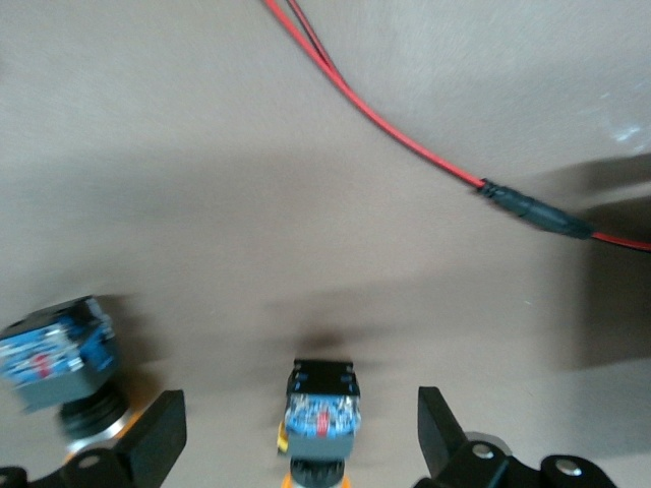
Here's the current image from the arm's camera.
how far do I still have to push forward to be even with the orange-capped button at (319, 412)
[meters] Around 0.02 meters forward.
